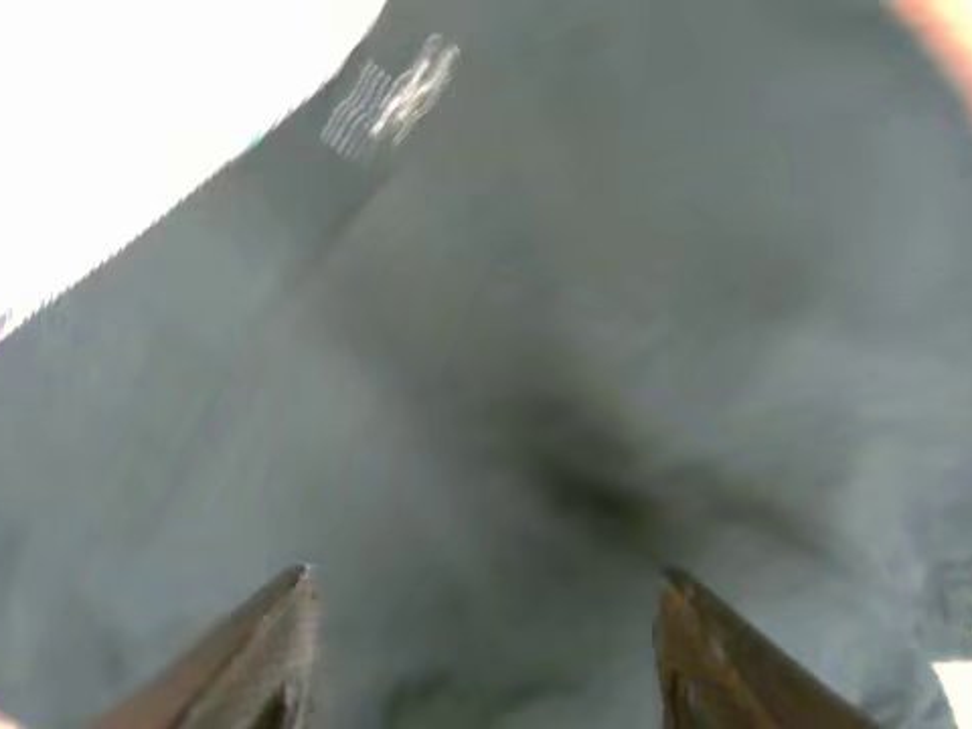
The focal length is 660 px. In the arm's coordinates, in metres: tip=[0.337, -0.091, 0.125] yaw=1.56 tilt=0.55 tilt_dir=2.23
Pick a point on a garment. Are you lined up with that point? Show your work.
Garment: at (574, 335)
Where the gripper would land: (311, 422)
Gap right in the image ≈ 0.101 m
Gap up in the image ≈ 0.026 m
Image right, in the arm's axes = (cos(yaw), sin(yaw)) = (cos(1.56), sin(1.56)) = (0.011, 1.000)
Image up, in the arm's axes = (-sin(yaw), cos(yaw)) = (-1.000, 0.011)
Move = gap right × image right + gap up × image up = 0.101 × (0.011, 1.000) + 0.026 × (-1.000, 0.011) = (-0.025, 0.101) m
New position = tip + move = (0.337, -0.091) + (-0.025, 0.101) = (0.312, 0.010) m
Length of the move = √((-0.025)² + 0.101²) = 0.104 m
Lined up (within 0.02 m)? 0.104 ≥ 0.02, so no
